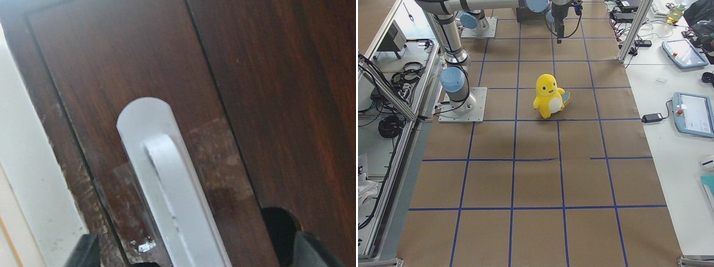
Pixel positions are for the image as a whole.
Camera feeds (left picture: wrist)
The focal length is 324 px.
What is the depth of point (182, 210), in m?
0.14
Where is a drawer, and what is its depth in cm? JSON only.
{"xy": [257, 92], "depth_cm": 18.0}
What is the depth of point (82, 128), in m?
0.17
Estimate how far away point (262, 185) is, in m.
0.18
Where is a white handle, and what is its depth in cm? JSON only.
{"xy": [181, 217], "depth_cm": 14.2}
